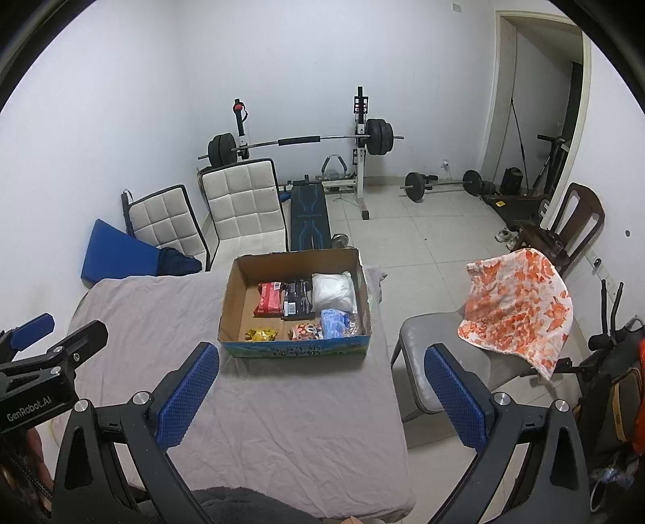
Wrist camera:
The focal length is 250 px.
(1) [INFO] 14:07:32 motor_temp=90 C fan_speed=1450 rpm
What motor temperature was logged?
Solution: 90 C
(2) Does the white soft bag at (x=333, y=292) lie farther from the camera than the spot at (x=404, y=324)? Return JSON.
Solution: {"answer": false}
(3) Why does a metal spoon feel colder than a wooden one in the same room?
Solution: Metal conducts heat away from your hand faster than wood does.
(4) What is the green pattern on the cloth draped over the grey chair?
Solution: The pattern isn't green; it's an orange floral design on white.
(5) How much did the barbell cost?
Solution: Can't tell from the photo.
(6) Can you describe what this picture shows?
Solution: A white-walled room with weightlifting equipment, some chairs, and an open box of small packets on a sheet-covered surface, with gripper jaws in the foreground.
